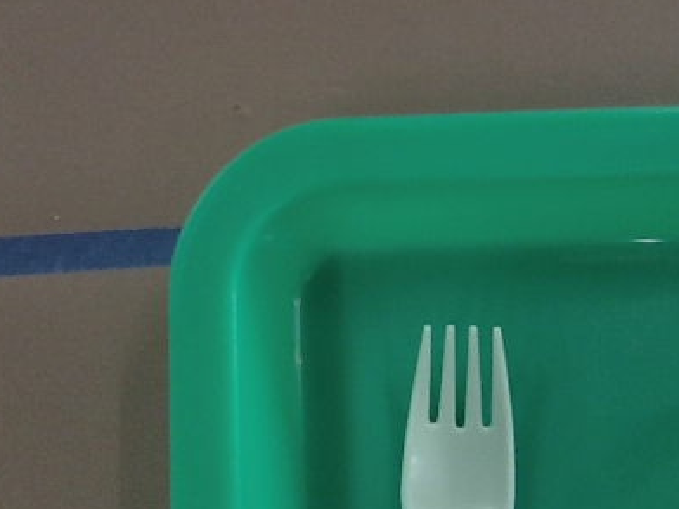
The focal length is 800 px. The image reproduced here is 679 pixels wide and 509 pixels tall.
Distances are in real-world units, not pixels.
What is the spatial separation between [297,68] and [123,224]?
0.059 metres

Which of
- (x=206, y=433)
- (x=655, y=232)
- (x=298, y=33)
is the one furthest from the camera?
(x=298, y=33)

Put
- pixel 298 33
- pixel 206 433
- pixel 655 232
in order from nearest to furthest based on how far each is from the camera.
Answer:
pixel 206 433 < pixel 655 232 < pixel 298 33

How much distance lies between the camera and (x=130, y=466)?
0.197 meters

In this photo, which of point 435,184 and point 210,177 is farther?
point 210,177

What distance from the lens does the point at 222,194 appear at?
0.169 m

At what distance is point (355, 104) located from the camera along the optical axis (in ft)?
0.678

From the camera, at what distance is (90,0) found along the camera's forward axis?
21.5 cm

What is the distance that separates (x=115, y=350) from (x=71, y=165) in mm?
49

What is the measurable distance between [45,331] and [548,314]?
12.5cm

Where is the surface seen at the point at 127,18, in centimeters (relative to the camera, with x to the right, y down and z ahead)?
(-5.5, -6.1, 21.4)

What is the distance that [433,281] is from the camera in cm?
19.5

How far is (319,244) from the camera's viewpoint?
187 mm

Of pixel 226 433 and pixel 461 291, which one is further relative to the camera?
pixel 461 291

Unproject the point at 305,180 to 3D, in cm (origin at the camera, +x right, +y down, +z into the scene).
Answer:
(-0.7, -1.5, 16.9)

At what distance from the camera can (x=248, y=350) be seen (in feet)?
0.559

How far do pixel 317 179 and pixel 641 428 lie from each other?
0.098 meters

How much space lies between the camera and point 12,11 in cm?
21.6

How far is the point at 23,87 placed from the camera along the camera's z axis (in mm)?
213

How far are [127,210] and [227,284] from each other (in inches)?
2.13

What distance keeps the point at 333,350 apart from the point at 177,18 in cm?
9.5

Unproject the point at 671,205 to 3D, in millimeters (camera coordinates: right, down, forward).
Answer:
(74, -11, 178)
